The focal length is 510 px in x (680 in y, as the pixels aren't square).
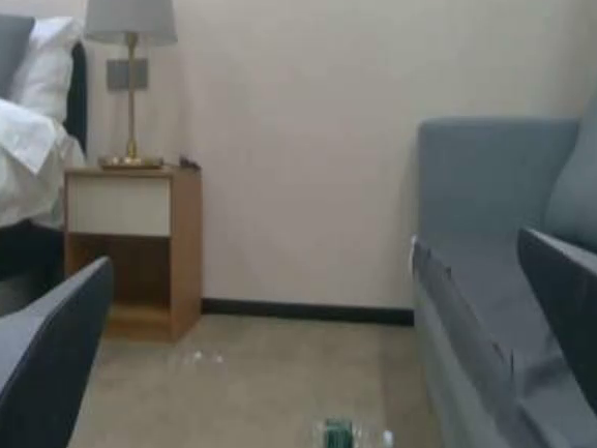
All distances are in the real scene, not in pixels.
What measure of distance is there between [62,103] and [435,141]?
4.480 ft

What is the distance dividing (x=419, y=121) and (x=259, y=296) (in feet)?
2.59

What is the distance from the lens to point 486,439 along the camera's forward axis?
63.3 cm

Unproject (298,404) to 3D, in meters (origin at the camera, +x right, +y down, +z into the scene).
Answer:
(-0.001, 0.350, 1.336)

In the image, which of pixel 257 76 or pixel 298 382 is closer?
pixel 298 382

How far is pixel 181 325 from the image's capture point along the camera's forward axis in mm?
1790

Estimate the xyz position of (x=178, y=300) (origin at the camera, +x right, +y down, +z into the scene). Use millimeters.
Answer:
(-416, 198, 1758)

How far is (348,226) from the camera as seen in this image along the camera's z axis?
195.3 cm

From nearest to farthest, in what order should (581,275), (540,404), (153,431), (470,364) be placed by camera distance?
1. (581,275)
2. (540,404)
3. (470,364)
4. (153,431)

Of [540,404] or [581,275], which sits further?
[540,404]

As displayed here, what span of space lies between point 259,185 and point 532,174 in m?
0.96

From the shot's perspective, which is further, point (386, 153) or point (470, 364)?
point (386, 153)

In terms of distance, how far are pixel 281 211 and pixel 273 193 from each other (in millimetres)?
60

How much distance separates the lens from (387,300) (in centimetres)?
196.3

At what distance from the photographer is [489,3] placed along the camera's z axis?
5.993 ft

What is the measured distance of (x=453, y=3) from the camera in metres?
1.84

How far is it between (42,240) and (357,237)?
1124 mm

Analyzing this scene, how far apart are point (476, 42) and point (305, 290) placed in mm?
929

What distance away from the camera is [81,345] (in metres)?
0.11

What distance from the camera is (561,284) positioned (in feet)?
0.38

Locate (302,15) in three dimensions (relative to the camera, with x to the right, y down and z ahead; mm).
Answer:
(15, -591, 1901)

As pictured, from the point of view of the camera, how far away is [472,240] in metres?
1.47

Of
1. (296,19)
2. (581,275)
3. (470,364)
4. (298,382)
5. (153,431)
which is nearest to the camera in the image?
(581,275)
